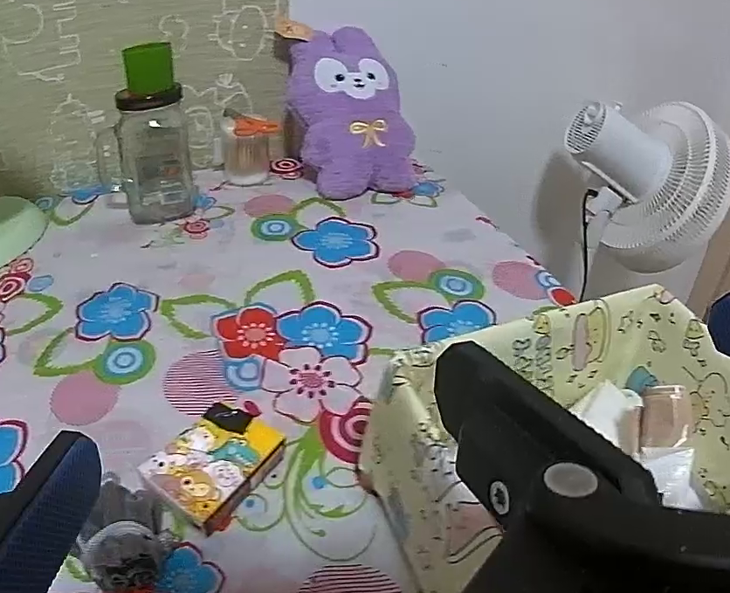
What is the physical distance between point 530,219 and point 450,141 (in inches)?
9.88

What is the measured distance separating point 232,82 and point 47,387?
1.475 ft

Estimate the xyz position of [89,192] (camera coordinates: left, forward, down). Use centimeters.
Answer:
(34.6, 60.7, -13.1)

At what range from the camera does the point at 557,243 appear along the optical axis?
3.322ft

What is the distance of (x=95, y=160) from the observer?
2.005ft

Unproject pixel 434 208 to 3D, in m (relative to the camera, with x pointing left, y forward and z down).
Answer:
(-0.079, 0.596, -0.098)

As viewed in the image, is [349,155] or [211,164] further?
[211,164]

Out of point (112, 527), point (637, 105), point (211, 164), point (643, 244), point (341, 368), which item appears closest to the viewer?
point (112, 527)

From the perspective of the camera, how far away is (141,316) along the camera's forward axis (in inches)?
16.41

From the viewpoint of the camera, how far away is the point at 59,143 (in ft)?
1.90

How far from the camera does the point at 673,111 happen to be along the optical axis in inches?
28.81

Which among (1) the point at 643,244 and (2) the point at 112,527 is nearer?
(2) the point at 112,527

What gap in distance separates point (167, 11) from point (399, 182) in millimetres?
350

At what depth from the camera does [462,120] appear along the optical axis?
0.78m

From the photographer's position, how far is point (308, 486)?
0.30m

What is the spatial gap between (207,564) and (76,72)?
570 millimetres

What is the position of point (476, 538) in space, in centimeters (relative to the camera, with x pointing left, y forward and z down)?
(-4.1, 17.6, 8.6)

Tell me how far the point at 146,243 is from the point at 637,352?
1.487 ft

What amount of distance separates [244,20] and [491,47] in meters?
0.37

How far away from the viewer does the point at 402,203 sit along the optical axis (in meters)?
0.60

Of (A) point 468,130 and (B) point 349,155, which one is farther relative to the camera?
(A) point 468,130

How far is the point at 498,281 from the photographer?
48.0 centimetres

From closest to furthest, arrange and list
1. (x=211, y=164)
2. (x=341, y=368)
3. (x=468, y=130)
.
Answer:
(x=341, y=368)
(x=211, y=164)
(x=468, y=130)
